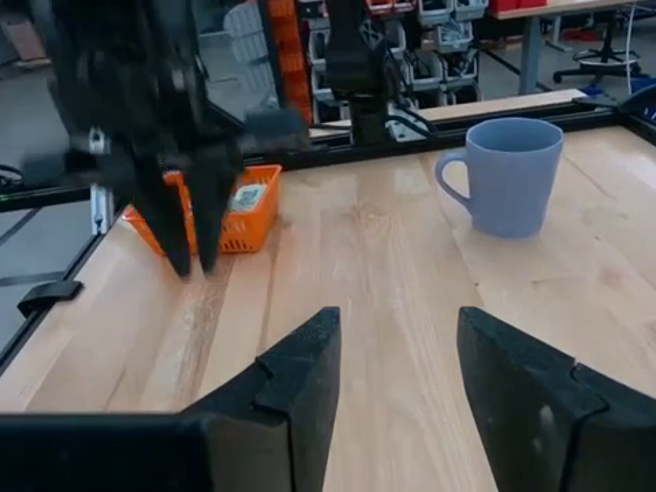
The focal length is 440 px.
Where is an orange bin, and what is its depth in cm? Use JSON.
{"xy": [245, 224], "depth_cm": 45.8}
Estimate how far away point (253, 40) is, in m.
2.397
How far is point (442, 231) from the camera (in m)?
0.472
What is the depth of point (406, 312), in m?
0.380
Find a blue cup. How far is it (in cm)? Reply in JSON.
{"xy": [509, 216], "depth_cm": 43.1}
